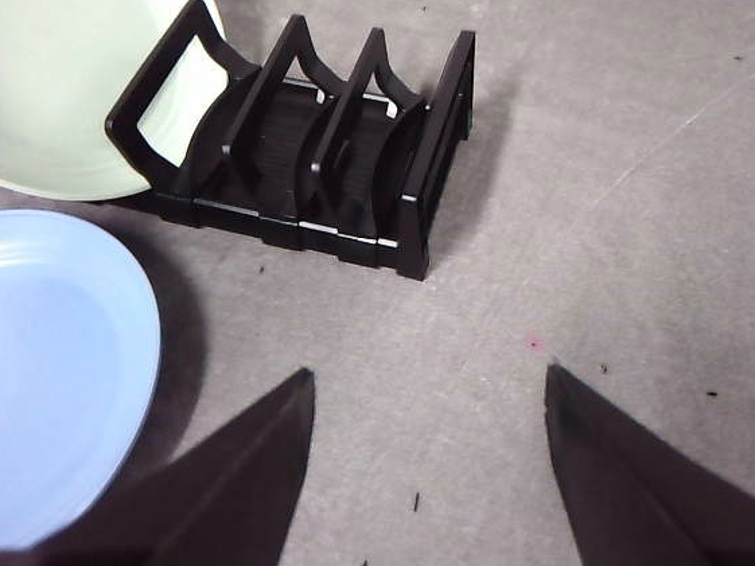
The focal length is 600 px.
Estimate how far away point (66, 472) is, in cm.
28.5
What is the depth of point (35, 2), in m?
0.340
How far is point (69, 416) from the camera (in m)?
0.300
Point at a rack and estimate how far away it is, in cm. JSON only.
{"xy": [315, 163], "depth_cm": 29.0}
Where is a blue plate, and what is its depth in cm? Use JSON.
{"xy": [73, 338], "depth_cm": 32.0}
